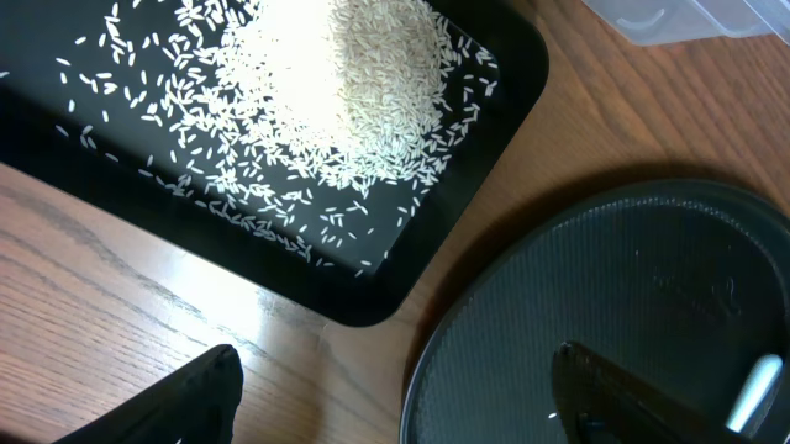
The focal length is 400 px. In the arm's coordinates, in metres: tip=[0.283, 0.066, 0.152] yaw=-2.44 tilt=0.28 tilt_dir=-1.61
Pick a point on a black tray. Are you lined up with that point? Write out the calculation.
Black tray: at (361, 300)
Spot straight below the gripper: (347, 213)
Error right in the image ≈ 0.007 m
Error up in the image ≈ -0.053 m
Image right, in the arm's axes = (cos(yaw), sin(yaw)) = (cos(-2.44), sin(-2.44)) = (-0.764, -0.645)
Image up, in the arm's axes = (-sin(yaw), cos(yaw)) = (0.645, -0.764)
Move = error right × image right + error up × image up = 0.007 × (-0.764, -0.645) + (-0.053) × (0.645, -0.764) = (-0.040, 0.036) m
New position = tip + move = (0.283, 0.066) + (-0.040, 0.036) = (0.243, 0.102) m
Distance to move = √((-0.040)² + 0.036²) = 0.054 m
Lined up (within 0.02 m)? 0.054 ≥ 0.02, so no
